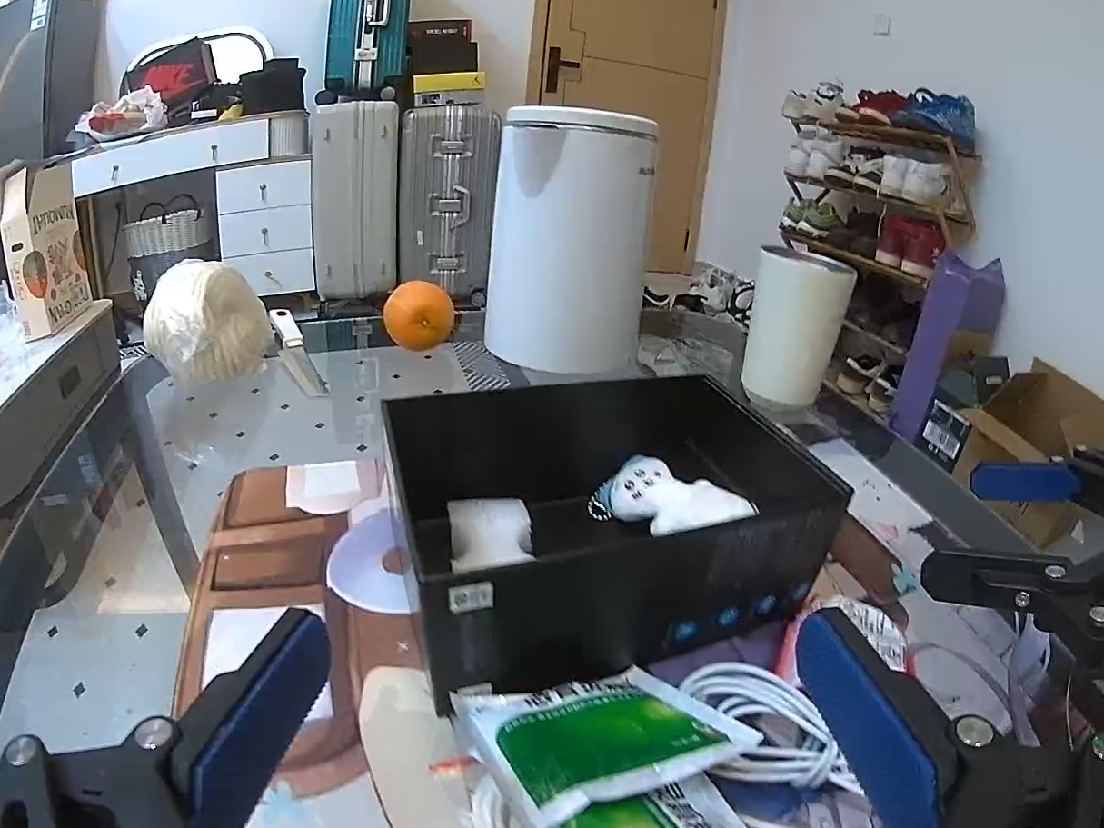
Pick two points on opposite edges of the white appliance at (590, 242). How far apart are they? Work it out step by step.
Physical size ≈ 13.5 cm
Edges: (492, 233), (648, 248)
Size in pixels = √((648 - 492)² + (248 - 233)²) = 157 px
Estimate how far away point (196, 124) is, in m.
1.33
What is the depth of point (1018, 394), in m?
1.09
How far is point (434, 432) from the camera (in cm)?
25.8
